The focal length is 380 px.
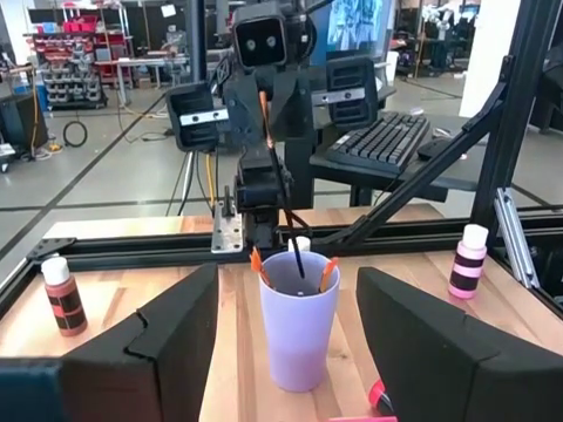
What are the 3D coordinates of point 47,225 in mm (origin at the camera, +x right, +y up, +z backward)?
(-1602, -100, -2477)

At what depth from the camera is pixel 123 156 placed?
12.346 ft

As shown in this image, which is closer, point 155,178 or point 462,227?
point 462,227

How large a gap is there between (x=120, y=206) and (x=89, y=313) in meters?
2.419

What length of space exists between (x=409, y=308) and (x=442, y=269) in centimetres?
55.8

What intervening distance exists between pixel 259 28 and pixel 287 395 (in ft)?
1.156

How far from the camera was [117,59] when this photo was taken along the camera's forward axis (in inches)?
184.61

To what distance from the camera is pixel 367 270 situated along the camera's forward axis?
104mm

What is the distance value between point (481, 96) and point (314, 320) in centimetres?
414.8

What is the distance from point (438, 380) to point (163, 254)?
0.568m

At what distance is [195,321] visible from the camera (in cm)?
7.8

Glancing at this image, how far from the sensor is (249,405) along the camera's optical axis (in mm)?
375

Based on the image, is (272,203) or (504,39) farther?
(504,39)

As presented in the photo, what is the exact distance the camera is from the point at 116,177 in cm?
326.4

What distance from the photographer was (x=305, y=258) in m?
0.389

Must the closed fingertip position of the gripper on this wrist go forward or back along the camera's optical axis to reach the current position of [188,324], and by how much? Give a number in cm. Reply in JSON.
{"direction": "back", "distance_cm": 3.6}

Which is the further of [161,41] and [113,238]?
[161,41]

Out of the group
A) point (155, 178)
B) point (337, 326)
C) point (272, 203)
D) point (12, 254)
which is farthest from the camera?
point (155, 178)

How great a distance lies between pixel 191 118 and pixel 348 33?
2.658 feet

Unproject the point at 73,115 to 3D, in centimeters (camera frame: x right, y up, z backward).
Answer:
(-280.4, 128.7, -491.0)

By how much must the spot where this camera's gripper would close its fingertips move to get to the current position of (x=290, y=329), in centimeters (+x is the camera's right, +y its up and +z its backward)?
(0.5, -9.1, -24.5)

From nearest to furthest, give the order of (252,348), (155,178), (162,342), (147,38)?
(162,342)
(252,348)
(155,178)
(147,38)

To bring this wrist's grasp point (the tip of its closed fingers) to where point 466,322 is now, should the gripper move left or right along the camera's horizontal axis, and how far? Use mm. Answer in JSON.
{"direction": "right", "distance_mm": 32}

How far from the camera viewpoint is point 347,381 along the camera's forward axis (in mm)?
403

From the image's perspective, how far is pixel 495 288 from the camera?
546 mm

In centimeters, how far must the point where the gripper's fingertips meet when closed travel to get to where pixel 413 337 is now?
4.1

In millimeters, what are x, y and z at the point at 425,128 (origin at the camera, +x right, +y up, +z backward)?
(362, 209, -991)
